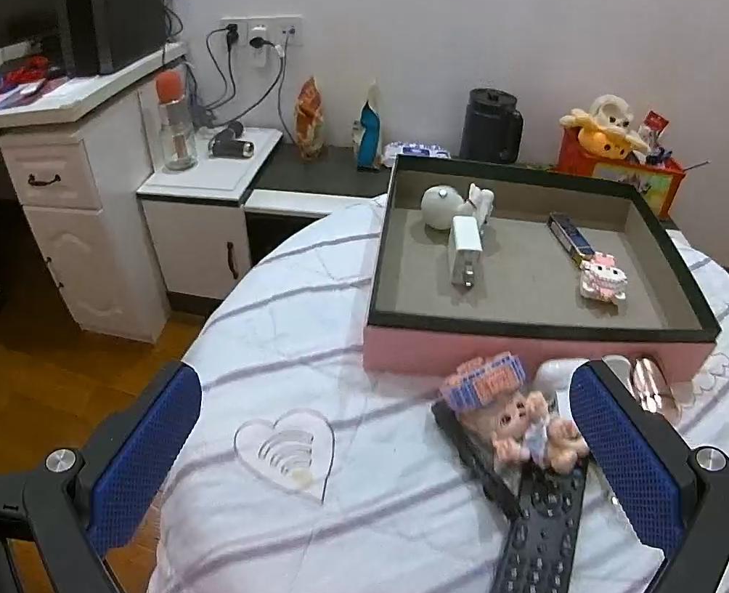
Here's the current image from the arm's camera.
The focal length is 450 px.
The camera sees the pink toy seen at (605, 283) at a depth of 35.8 cm.
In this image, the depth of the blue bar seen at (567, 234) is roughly 42.6 cm.
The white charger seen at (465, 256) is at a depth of 36.7 cm.
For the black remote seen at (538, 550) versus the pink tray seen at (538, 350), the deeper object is the pink tray.
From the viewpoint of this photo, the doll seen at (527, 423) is 25.7 cm away.
